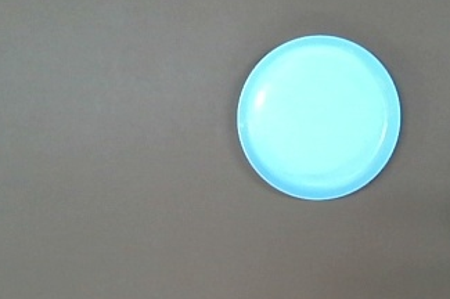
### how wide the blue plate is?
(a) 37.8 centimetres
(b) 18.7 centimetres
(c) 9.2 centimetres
(b)

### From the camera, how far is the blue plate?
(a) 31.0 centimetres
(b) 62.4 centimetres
(b)

